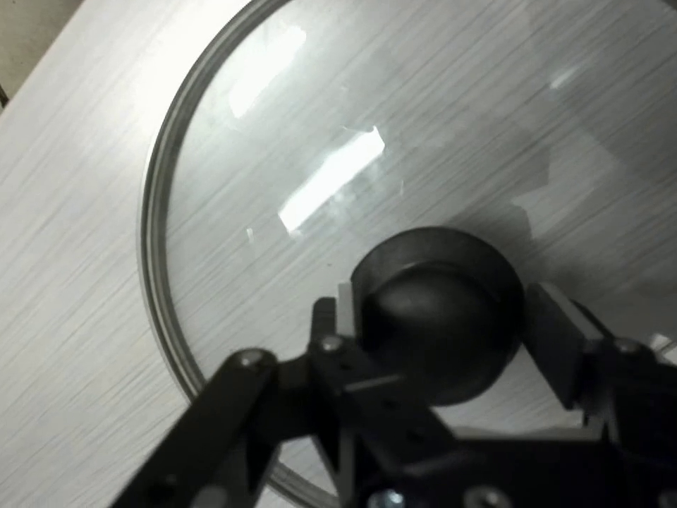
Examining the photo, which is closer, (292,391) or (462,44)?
(292,391)

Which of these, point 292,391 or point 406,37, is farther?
point 406,37

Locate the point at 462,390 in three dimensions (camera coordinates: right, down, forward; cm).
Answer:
(3.8, 4.2, 15.9)

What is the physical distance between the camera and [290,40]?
0.190 metres

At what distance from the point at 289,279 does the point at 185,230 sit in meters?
0.050

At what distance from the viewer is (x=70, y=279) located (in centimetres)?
24.4

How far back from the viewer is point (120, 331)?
24.7 centimetres

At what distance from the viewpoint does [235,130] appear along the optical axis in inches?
8.08

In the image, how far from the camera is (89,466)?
0.909ft

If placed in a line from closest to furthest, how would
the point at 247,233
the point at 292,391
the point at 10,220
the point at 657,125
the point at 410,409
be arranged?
the point at 410,409
the point at 292,391
the point at 657,125
the point at 247,233
the point at 10,220

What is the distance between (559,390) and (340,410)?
0.247 ft

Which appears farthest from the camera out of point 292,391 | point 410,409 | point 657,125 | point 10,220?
point 10,220

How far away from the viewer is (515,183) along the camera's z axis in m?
0.187

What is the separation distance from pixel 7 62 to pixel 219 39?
50.73 inches

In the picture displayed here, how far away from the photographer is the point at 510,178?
0.187 metres

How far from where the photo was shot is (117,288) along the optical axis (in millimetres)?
240

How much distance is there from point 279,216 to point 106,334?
0.109 m

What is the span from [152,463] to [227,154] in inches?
5.65

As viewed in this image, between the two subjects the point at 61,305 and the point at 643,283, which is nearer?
the point at 643,283

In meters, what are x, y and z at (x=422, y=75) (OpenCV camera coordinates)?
(0.030, -0.063, 0.184)

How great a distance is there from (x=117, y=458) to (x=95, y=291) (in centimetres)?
9.3

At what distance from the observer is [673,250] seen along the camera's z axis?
18.1 cm

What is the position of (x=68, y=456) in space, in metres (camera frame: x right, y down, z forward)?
(-0.144, 0.108, 0.279)
